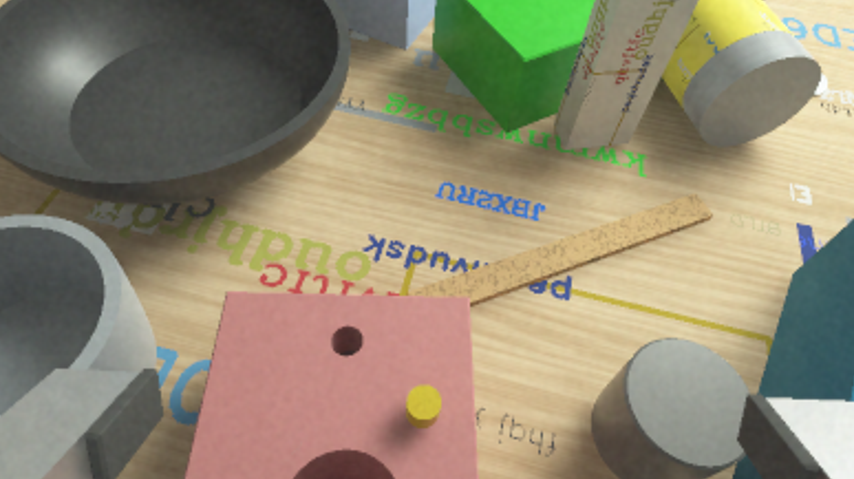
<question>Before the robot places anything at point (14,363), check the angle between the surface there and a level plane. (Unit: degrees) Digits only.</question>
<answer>0</answer>
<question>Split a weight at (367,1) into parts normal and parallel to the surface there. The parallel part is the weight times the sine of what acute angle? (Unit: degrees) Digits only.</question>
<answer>90</answer>
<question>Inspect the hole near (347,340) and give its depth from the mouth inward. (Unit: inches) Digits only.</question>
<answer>0.6</answer>
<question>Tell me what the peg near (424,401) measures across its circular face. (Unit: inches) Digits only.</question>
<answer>0.3</answer>
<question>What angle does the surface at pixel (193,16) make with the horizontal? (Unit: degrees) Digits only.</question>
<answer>45</answer>
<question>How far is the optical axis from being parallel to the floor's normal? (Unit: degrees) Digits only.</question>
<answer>34</answer>
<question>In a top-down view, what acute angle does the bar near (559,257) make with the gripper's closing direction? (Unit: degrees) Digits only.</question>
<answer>26</answer>
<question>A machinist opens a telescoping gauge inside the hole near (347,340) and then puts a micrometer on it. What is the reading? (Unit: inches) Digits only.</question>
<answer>0.3</answer>
